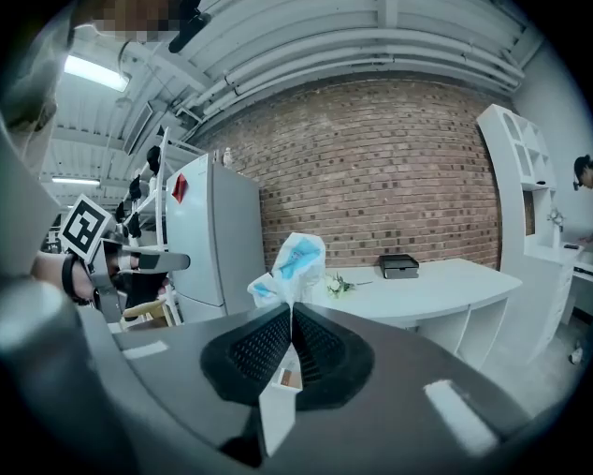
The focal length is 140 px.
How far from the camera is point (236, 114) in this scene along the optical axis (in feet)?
4.140

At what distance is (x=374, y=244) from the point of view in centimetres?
96.3

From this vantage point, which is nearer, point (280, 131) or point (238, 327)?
point (238, 327)

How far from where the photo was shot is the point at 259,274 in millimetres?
1101

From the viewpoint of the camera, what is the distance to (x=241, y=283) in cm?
88.8

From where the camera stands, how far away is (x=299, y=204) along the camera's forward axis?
1.117m

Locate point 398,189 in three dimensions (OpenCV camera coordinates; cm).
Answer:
(74.6, -34.5, 87.2)

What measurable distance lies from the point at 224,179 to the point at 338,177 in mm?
800

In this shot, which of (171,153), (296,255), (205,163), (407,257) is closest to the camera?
(296,255)

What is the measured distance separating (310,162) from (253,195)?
535 mm

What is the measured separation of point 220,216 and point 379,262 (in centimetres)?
111.4

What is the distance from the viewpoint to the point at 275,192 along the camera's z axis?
3.852 feet

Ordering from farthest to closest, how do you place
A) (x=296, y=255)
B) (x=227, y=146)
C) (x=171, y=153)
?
1. (x=227, y=146)
2. (x=171, y=153)
3. (x=296, y=255)

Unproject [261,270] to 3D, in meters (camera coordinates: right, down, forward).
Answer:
(-0.290, 0.272, 1.136)

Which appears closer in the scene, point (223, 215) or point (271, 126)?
point (223, 215)

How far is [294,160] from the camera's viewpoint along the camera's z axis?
3.603ft

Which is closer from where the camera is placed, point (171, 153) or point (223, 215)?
point (223, 215)

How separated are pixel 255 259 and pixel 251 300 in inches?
12.03

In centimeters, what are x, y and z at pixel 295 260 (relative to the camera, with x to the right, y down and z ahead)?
(-0.1, 1.9, 11.4)

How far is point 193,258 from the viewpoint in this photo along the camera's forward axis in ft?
2.325

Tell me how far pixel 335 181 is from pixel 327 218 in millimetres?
293

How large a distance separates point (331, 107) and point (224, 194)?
1153 mm

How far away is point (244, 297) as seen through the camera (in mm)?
902
